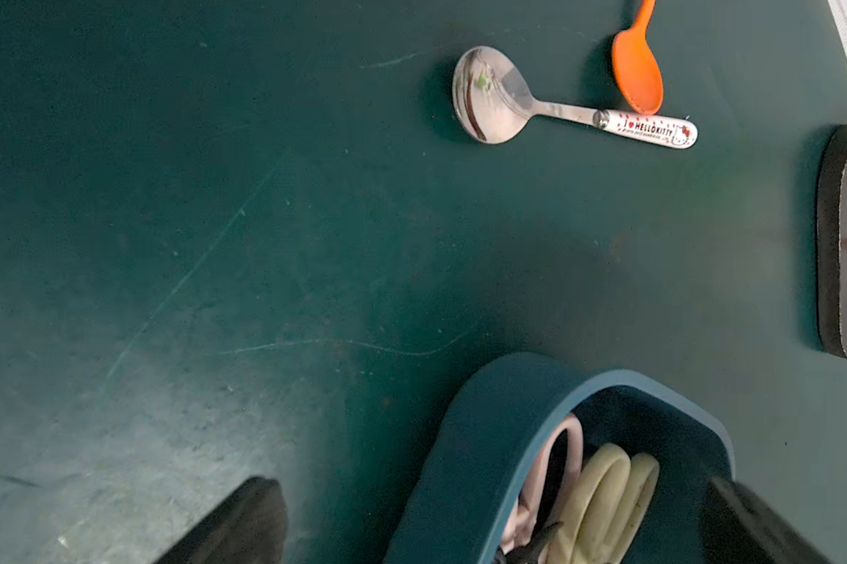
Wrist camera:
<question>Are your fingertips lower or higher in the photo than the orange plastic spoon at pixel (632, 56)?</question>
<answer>lower</answer>
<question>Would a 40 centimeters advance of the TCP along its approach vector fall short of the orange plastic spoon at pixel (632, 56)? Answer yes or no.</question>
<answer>no</answer>
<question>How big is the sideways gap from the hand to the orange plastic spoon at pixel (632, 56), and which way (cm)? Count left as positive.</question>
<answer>-7.2</answer>
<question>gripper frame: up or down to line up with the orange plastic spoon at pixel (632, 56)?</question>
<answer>up</answer>
